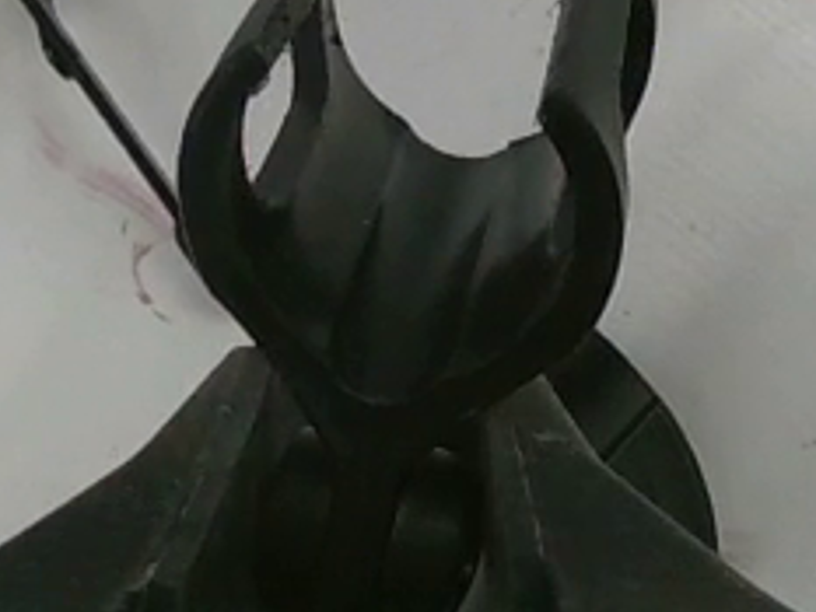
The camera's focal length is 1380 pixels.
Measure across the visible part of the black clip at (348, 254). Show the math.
Real span ≈ 3.5 cm
Opposite edges: (183, 229), (609, 294)
Apparent span = √((609 - 183)² + (294 - 229)²) = 431 px
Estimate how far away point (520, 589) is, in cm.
8.7
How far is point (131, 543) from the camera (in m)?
0.092
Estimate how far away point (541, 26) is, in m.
0.333
